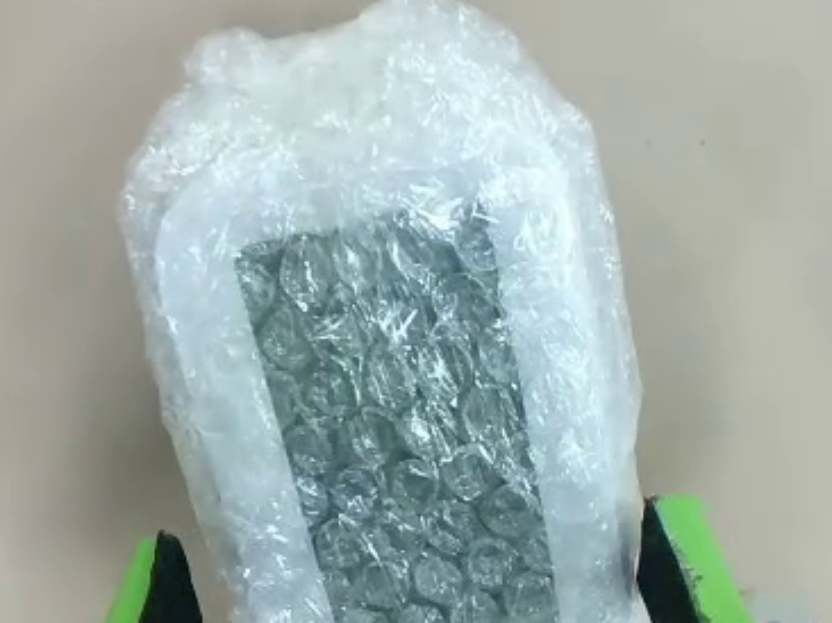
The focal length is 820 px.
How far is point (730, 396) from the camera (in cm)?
18.5
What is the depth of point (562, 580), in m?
0.14
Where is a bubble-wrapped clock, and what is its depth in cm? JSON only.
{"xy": [369, 226], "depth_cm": 12.7}
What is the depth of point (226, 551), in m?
0.14
